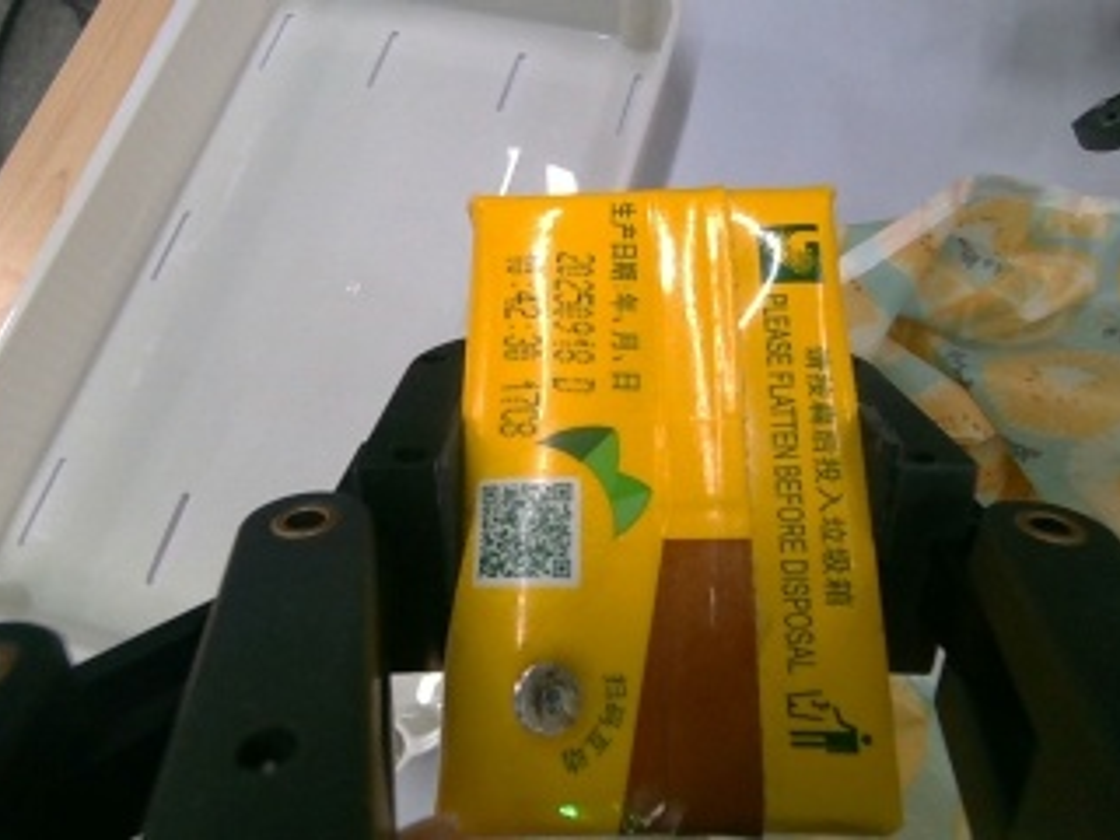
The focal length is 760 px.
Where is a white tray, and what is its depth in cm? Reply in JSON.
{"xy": [253, 271], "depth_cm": 31.8}
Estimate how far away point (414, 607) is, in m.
0.086
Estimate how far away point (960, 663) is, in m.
0.079
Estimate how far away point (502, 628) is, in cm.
8.3
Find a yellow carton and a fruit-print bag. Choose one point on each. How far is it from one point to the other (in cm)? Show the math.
Yellow carton: pixel (670, 673), depth ≈ 8.1 cm
Fruit-print bag: pixel (1097, 330), depth ≈ 24.8 cm
Difference across the image ≈ 17.0 cm
Depth difference = 24.8 - 8.1 = 16.7 cm
Distance = √(difference across the image² + depth difference²) = √(17.0² + 16.7²) = 23.8 cm
